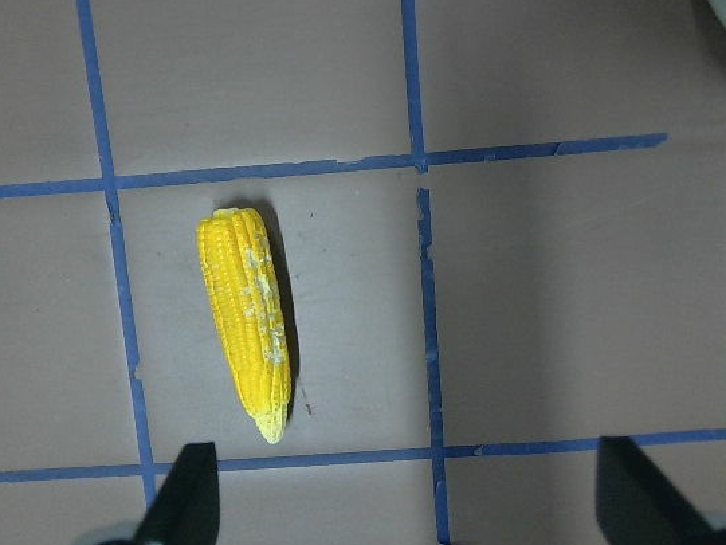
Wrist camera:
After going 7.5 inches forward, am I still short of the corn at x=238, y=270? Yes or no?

Yes

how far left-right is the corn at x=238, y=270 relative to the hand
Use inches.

left 3.7

